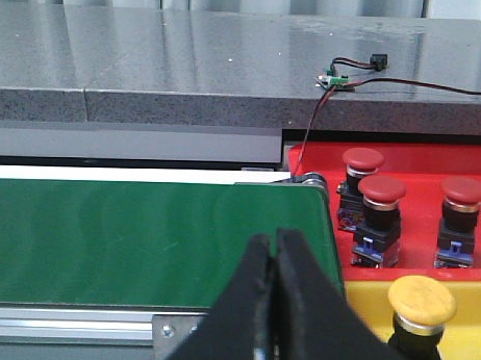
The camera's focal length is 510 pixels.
With a dark bar growing down from the image's top, would the red button at 379,188 stay uncovered longer than the yellow button at 421,300?
Answer: no
After exchanging the two side halves of this picture, would the left half contain the yellow button at 421,300?
Answer: yes
